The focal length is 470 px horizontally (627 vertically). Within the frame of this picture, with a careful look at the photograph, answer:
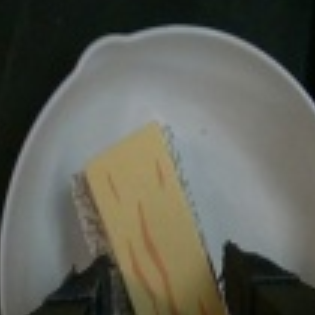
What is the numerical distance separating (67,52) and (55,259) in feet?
0.190

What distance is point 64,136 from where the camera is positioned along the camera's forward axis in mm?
158

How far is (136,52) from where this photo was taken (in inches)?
6.14

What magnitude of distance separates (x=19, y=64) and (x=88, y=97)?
3.5 centimetres

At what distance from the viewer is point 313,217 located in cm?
16.8

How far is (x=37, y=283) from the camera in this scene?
15.5cm

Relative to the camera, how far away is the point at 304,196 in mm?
170

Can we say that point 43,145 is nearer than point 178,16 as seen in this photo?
Yes

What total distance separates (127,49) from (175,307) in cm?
6.3

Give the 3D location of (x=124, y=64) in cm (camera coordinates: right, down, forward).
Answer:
(-1.1, -2.3, 15.7)

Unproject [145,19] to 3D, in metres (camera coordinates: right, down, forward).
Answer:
(-0.005, -0.038, 0.181)

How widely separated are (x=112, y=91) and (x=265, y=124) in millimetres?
55

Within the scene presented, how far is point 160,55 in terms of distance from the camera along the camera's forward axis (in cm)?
15.9

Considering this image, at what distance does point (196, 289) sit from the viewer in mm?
139

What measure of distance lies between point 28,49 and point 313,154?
0.106 metres

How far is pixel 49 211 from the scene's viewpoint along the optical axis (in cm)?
16.1

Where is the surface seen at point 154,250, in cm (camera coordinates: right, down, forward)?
(-0.1, 2.1, 14.0)

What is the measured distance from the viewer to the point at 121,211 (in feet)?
0.458

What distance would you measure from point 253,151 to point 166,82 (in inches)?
1.49
